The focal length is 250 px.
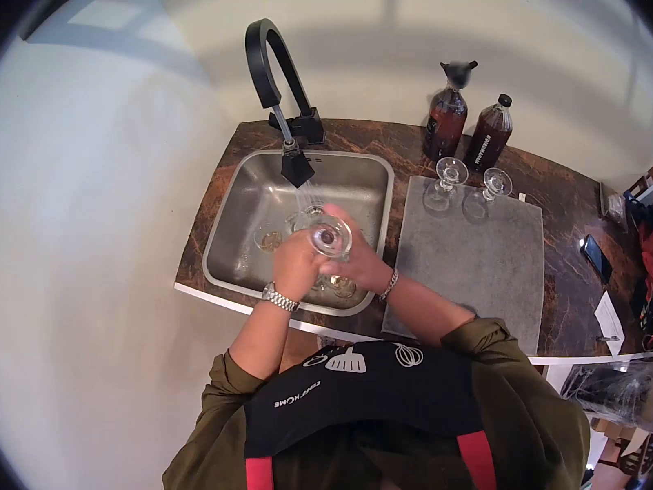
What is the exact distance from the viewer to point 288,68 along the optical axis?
0.440 m

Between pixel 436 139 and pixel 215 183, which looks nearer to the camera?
pixel 436 139

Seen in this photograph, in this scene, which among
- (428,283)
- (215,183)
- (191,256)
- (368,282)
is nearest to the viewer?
(368,282)

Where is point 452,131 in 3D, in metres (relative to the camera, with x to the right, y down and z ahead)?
(0.298, -0.274, 0.502)

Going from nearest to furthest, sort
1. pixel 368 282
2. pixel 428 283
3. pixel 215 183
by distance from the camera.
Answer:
pixel 368 282, pixel 428 283, pixel 215 183

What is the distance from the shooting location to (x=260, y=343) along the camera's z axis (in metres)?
0.333

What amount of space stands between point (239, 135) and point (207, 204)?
27.6 centimetres

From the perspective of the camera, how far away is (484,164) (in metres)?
0.532

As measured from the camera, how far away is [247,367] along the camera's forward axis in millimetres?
326

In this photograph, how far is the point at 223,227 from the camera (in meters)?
0.700

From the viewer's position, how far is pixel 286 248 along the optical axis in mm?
380

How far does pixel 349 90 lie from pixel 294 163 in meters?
0.318

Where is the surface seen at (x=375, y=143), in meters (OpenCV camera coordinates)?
(0.136, -0.285, 0.657)

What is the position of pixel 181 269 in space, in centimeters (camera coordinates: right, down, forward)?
(-42.7, 6.8, 65.1)

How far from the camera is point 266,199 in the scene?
84.4cm

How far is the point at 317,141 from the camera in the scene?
2.247 ft

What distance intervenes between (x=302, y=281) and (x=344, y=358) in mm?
132

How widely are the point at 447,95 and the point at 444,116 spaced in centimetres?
5.6

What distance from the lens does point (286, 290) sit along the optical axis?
365 millimetres

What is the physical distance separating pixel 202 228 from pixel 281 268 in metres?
0.431

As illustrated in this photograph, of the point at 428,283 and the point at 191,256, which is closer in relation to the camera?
the point at 428,283

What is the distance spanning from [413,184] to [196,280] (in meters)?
0.628
